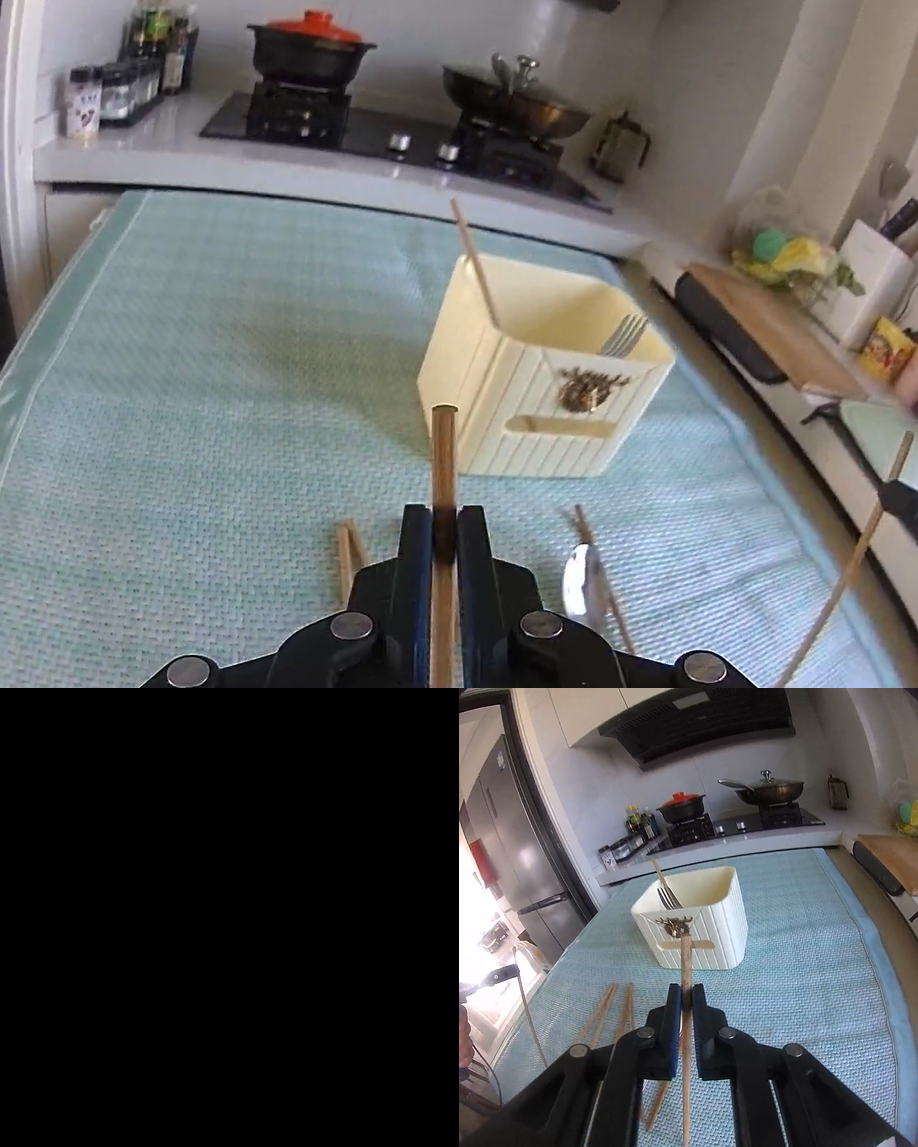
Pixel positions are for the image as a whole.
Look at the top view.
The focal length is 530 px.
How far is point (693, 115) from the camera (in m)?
1.01
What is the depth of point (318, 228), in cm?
65.2
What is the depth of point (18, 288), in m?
0.60
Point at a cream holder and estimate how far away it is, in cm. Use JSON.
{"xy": [532, 368], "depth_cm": 33.8}
